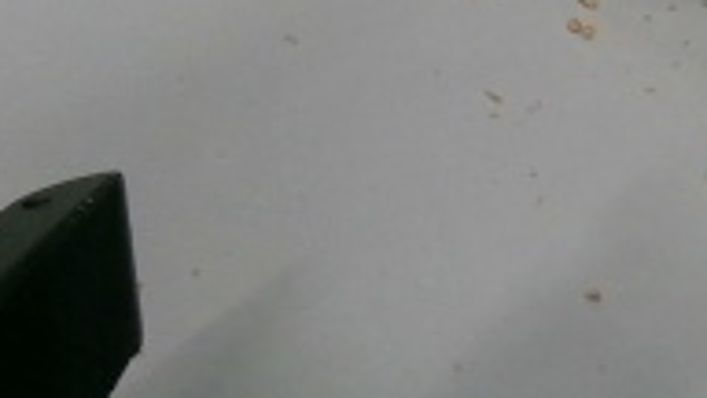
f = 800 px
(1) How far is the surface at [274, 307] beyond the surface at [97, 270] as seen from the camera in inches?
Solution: 1.5 inches.
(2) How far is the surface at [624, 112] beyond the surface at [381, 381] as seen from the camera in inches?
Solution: 0.9 inches.
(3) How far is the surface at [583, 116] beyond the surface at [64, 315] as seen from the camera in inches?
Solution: 2.4 inches.
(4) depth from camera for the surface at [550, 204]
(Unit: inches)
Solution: 5.2 inches.
